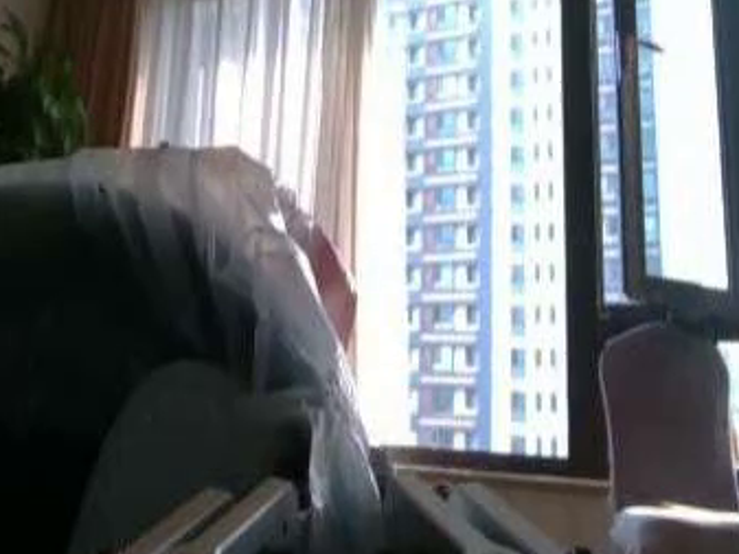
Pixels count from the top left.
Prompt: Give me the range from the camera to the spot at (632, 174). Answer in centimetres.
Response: Around 255.8 cm

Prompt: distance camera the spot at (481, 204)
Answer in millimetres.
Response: Around 2982 mm

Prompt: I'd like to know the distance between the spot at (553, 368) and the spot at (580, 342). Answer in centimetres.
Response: Around 12.0 cm

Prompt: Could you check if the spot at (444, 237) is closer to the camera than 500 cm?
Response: Yep

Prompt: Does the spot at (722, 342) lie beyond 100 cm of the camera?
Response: Yep

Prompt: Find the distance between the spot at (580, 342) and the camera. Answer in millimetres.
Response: Around 2782 mm

